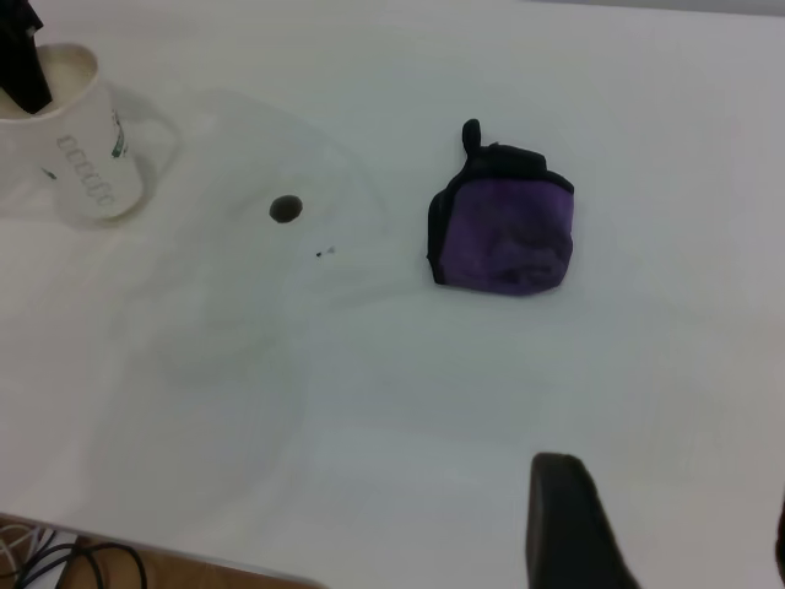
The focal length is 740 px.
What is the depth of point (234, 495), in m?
0.497
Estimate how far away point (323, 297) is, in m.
0.579
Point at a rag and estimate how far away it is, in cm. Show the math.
Location: (505, 232)
Edge pixels: (434, 199), (572, 220)
Size in pixels = √((572 - 434)² + (220 - 199)²) = 140 px
Real size ≈ 11.1 cm
Distance = focal length · real size / size in pixels = 740 · 11.1 / 140 = 58.7 cm
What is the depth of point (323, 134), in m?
0.678
